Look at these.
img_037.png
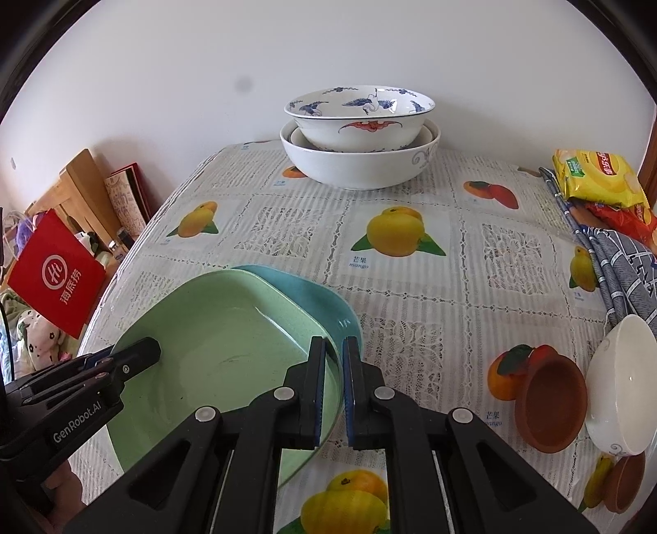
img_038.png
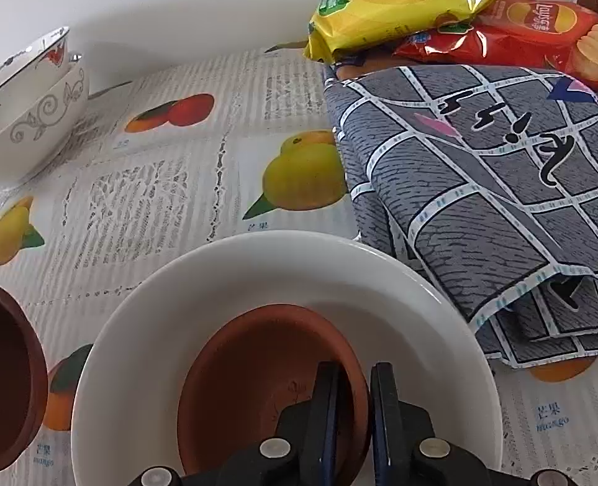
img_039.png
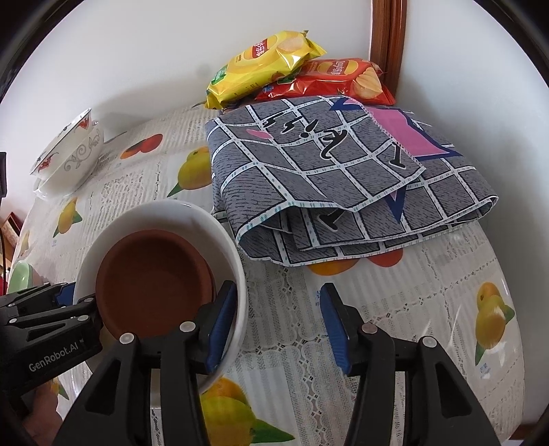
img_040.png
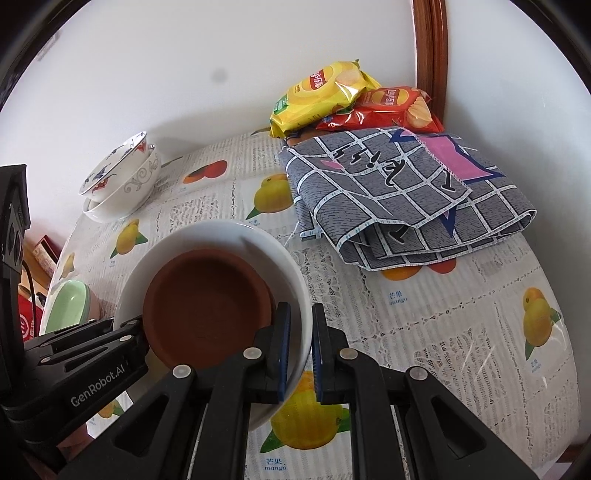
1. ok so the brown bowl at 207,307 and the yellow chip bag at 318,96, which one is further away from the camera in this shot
Farther: the yellow chip bag
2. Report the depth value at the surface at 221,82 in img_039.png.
Roughly 9.5 in from the viewpoint.
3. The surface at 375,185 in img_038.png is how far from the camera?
Looks like 6.2 in.
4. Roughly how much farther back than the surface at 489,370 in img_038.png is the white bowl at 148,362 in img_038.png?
Around 1.2 in, I think.
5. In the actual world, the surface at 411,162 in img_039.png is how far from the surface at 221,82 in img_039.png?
Roughly 10.7 in.
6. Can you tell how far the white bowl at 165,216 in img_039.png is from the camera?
I'd estimate 4.8 in.
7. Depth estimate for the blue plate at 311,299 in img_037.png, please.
Close to 6.7 in.
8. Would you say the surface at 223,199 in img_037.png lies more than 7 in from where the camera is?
yes
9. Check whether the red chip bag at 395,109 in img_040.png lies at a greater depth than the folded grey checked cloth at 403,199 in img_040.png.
yes
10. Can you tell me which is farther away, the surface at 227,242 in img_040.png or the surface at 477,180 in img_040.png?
The surface at 477,180 in img_040.png is more distant.
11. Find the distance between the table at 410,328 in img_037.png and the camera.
Its depth is about 7.3 in.
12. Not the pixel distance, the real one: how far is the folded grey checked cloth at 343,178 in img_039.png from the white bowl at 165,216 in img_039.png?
Best guess: 5.3 in.
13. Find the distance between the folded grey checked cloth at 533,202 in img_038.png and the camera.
I'd estimate 6.0 in.
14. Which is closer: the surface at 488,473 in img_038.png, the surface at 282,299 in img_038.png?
The surface at 488,473 in img_038.png is closer.
